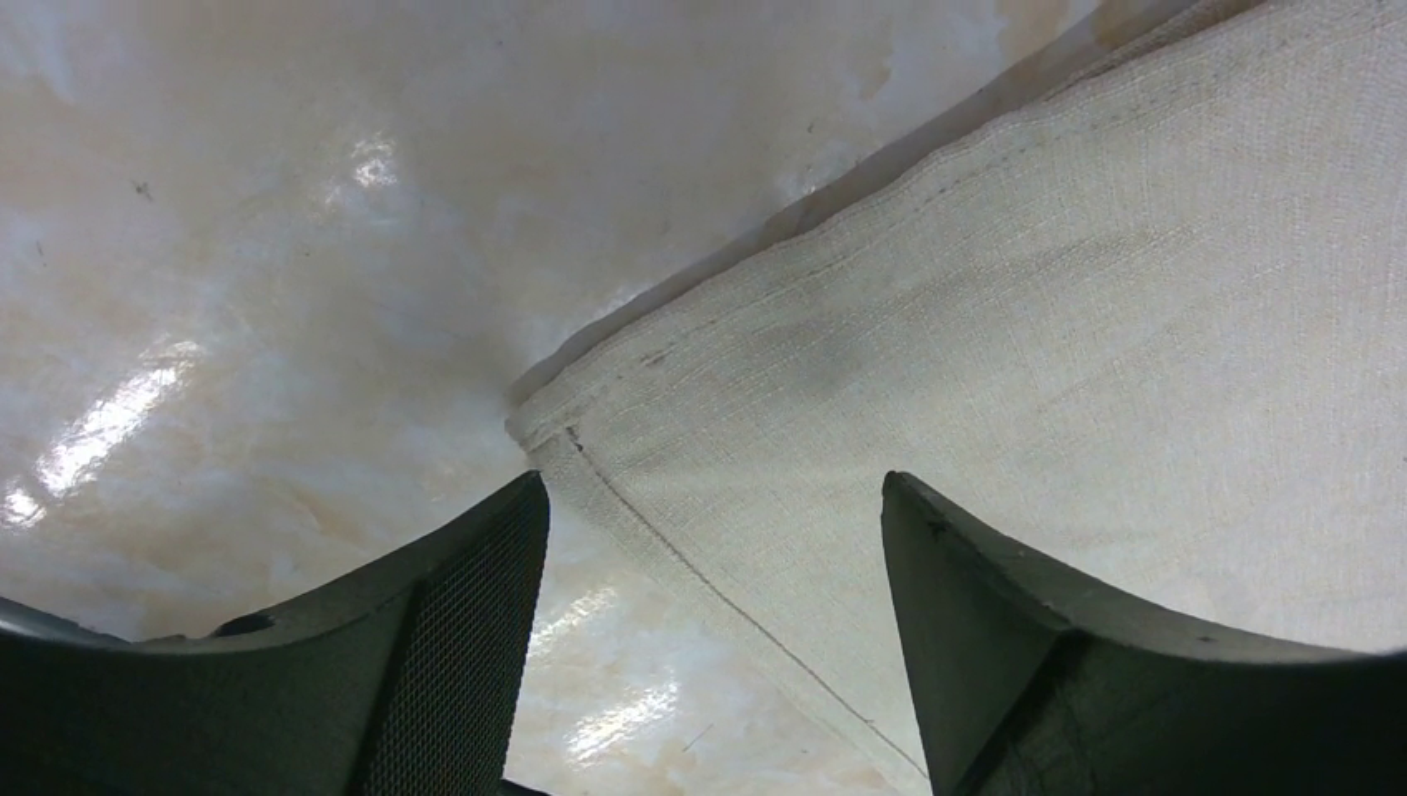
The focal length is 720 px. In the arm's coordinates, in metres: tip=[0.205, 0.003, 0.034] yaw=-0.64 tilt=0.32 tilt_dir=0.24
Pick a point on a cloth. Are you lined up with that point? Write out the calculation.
Cloth: at (1087, 330)
Spot straight below the gripper: (694, 422)
Gap right in the image ≈ 0.097 m
Gap up in the image ≈ 0.015 m
Image right, in the arm's axes = (cos(yaw), sin(yaw)) = (cos(-0.64), sin(-0.64)) = (0.802, -0.597)
Image up, in the arm's axes = (-sin(yaw), cos(yaw)) = (0.597, 0.802)
Move = gap right × image right + gap up × image up = 0.097 × (0.802, -0.597) + 0.015 × (0.597, 0.802) = (0.087, -0.046) m
Target = tip + move = (0.205, 0.003) + (0.087, -0.046) = (0.292, -0.043) m
Distance to move = √(0.087² + (-0.046)²) = 0.098 m
Lined up (within 0.02 m)? 0.098 ≥ 0.02, so no
